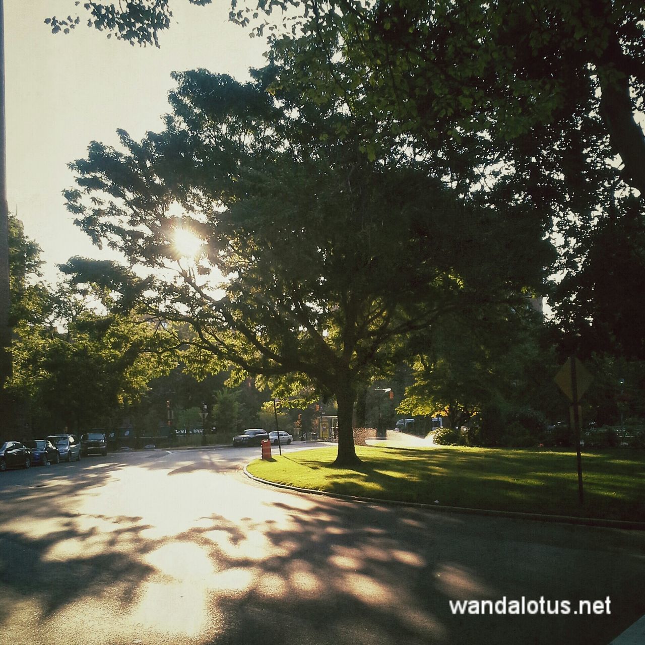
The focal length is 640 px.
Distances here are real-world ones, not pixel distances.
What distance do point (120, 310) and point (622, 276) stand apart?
1713cm

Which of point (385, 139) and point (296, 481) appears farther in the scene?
point (296, 481)

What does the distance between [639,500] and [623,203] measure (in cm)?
782

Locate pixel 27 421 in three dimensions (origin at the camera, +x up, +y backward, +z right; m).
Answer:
(-7.40, -47.59, -22.05)

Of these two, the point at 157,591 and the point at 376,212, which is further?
the point at 376,212

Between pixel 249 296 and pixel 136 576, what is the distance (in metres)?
14.4

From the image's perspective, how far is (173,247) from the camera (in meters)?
24.0

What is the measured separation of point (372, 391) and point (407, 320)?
166 ft

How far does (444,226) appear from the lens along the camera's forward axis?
17219mm

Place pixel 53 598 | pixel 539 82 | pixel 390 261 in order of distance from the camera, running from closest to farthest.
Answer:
pixel 53 598 → pixel 539 82 → pixel 390 261

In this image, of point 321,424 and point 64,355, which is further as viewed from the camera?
point 321,424

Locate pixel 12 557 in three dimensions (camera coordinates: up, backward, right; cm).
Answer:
(-330, -895, -435)

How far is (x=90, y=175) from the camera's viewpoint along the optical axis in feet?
79.1

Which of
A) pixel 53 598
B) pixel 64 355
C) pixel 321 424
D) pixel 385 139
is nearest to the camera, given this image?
pixel 53 598

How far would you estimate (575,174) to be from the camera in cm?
1612

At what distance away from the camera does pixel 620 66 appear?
12.9 m

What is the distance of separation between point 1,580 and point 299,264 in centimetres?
1142

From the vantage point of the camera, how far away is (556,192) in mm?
16781

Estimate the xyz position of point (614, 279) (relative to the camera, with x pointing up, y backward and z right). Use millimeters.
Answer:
(1020, -15250, 6993)

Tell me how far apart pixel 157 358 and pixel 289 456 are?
9.57 meters

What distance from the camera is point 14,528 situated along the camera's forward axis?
38.1 ft

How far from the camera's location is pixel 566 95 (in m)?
14.0

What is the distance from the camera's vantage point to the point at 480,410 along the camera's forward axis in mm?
42312
